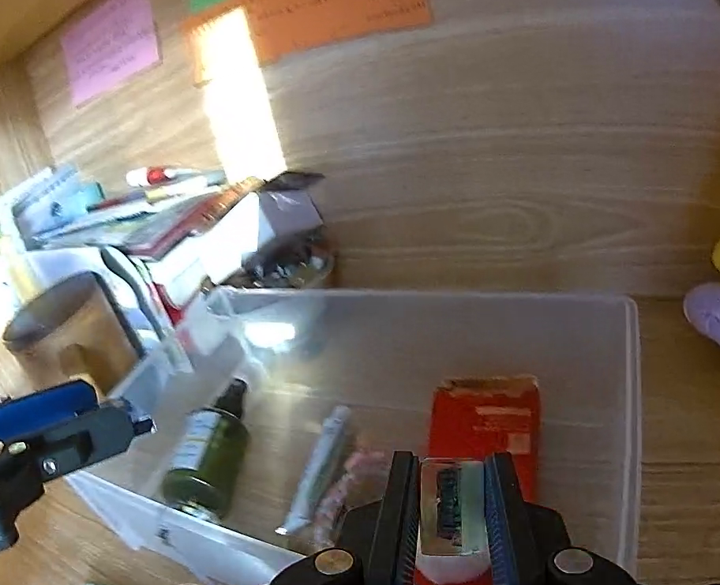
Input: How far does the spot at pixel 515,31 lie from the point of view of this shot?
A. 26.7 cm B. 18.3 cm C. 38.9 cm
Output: A
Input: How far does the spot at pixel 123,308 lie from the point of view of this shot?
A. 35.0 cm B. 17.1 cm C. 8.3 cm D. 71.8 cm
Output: A
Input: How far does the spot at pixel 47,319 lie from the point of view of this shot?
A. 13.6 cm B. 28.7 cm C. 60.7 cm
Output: B
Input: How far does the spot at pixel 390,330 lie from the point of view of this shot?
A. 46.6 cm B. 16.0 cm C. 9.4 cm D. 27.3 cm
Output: D
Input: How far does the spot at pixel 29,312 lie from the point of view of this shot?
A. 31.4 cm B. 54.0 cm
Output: A
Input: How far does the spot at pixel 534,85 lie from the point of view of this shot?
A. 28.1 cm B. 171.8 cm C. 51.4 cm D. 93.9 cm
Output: A
